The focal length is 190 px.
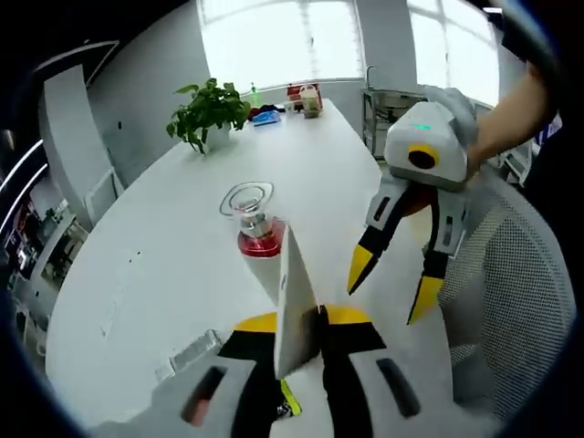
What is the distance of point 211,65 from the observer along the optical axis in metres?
1.57

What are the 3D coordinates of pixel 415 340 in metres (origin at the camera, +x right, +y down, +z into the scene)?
(0.145, 0.148, 0.165)

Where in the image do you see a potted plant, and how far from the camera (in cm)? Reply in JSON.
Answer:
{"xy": [208, 111], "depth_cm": 61.6}

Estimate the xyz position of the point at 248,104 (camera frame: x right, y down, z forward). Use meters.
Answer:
(-0.230, -0.559, 0.804)

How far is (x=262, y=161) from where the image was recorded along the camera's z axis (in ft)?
1.92

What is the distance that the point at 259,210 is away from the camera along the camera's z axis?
0.13 meters

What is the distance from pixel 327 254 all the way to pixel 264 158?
42.7 cm

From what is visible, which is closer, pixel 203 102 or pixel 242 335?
pixel 242 335

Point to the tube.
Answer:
(294, 301)

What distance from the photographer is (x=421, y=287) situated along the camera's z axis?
0.430ft

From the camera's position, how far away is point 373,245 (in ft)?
0.56

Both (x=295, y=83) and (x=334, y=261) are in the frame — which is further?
(x=295, y=83)

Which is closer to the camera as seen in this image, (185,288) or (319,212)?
(185,288)

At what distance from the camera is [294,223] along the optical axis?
352mm

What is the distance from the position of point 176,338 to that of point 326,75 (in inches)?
94.00

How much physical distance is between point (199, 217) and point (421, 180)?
0.43m

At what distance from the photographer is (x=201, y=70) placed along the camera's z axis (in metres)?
1.58

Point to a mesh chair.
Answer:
[516,301]

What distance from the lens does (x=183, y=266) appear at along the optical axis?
0.31 meters

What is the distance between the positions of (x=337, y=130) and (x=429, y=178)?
0.68 meters
